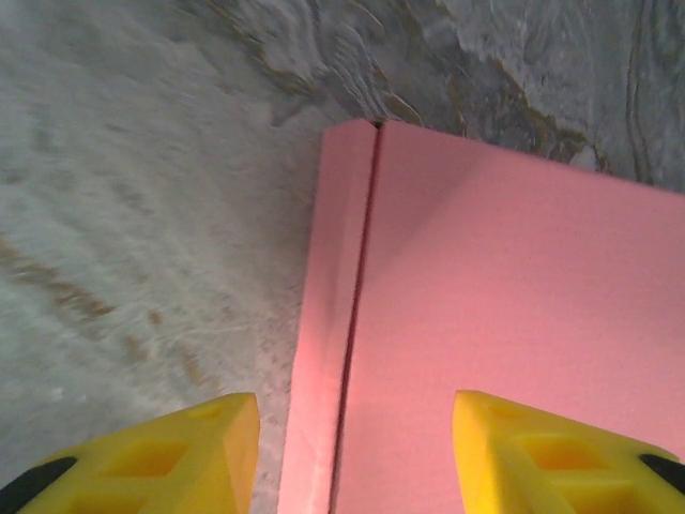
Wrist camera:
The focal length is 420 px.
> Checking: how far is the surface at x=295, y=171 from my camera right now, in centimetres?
12.3
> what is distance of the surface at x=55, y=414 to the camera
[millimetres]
106
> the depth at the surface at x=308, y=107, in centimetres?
12.1
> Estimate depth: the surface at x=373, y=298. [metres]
0.108
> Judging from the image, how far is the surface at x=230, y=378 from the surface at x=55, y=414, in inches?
1.7
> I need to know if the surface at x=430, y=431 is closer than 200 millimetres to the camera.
yes
